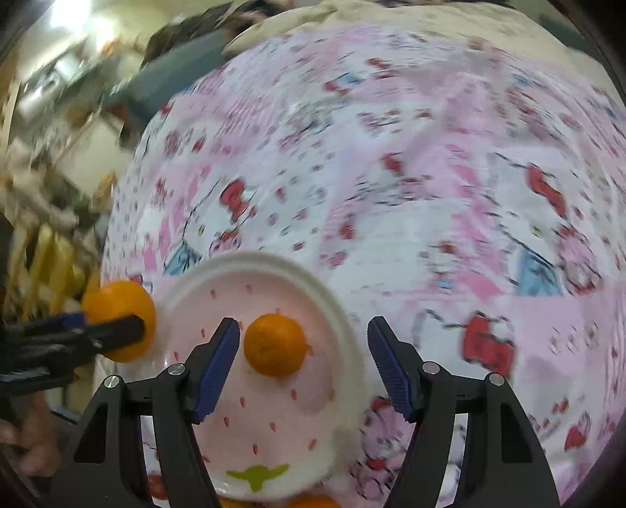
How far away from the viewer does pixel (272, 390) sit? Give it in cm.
Approx. 15.9 centimeters

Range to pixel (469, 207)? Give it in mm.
Approx. 154 millimeters

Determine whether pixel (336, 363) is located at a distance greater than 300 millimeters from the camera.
No

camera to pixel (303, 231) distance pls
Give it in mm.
Approx. 205 millimeters

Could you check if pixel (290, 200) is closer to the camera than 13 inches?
Yes

